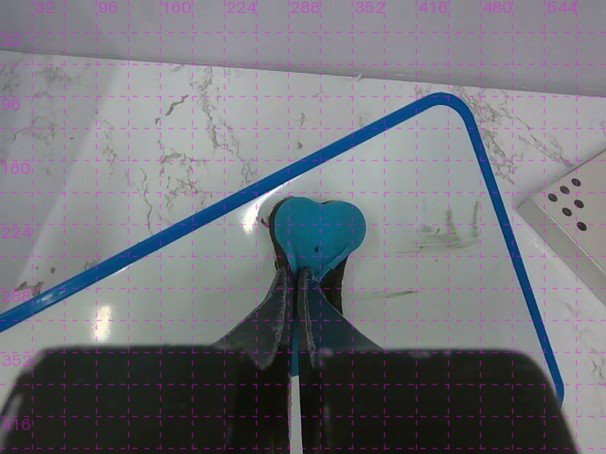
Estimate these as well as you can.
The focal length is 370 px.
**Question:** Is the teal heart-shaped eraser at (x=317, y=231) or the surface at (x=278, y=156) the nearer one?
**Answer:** That's the teal heart-shaped eraser at (x=317, y=231).

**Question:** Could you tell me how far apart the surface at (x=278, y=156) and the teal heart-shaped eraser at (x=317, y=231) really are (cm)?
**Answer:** Looks like 20.7 cm.

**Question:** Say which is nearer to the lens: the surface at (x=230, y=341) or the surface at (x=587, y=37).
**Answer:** The nearer one is the surface at (x=230, y=341).

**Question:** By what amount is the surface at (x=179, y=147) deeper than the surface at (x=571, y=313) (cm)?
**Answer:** Close to 6.6 cm.

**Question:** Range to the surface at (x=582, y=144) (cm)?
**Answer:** I'd estimate 34.1 cm.

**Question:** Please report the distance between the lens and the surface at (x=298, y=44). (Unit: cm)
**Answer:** Approximately 35.5 cm.

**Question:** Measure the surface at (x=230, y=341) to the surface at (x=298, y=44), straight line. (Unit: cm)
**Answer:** Roughly 34.1 cm.

